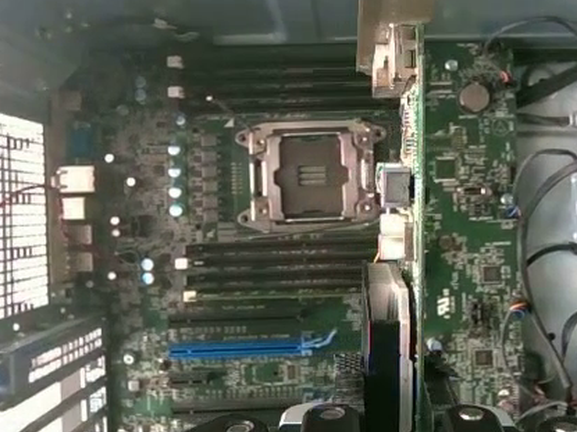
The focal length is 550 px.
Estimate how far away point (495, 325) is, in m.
0.380
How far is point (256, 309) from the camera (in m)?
0.372
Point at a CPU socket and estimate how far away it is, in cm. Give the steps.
Location: (310, 164)
Edges: (311, 120), (313, 226)
Span in the image = √((313 - 311)² + (226 - 120)²) = 106 px
Actual span ≈ 7.2 cm
Distance = focal length · actual span / span in the image = 550 · 7.2 / 106 = 37.4 cm
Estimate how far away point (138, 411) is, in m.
0.374
